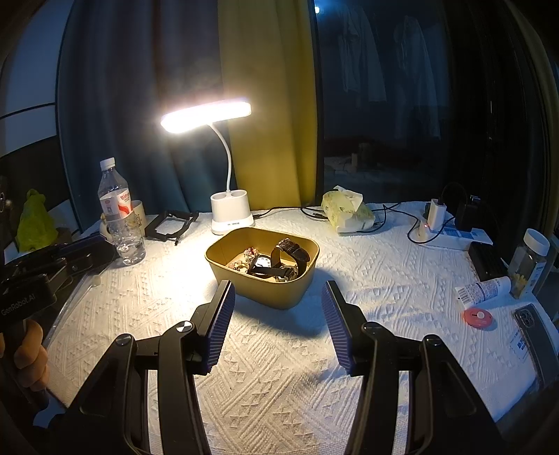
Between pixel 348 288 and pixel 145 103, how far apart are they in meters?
0.631

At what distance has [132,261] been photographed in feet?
1.223

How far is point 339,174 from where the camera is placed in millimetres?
582

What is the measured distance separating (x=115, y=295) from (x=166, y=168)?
0.368m

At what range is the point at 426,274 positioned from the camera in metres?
0.298

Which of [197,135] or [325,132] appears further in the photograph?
[325,132]

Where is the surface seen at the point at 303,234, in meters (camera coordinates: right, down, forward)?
(0.053, 0.005, 0.460)

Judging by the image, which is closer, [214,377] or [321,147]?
[214,377]

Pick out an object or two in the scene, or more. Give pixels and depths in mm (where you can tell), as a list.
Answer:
- yellow tissue pack (346,210): 425 mm
- dark strap (292,250): 286 mm
- pink disc (478,317)
- tube (484,291)
- lit desk lamp (231,210): 503 mm
- phone (535,336)

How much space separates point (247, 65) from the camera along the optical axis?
37.3 cm

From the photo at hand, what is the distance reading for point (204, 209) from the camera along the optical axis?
23.49 inches

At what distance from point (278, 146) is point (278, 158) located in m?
0.031

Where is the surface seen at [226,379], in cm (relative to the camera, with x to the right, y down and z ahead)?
(-5.6, 16.0, 18.8)

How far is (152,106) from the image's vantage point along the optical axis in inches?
16.37

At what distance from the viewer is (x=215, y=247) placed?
1.120 feet

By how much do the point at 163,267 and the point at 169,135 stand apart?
34.7 cm

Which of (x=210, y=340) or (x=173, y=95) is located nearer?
(x=210, y=340)

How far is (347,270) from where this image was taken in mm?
341
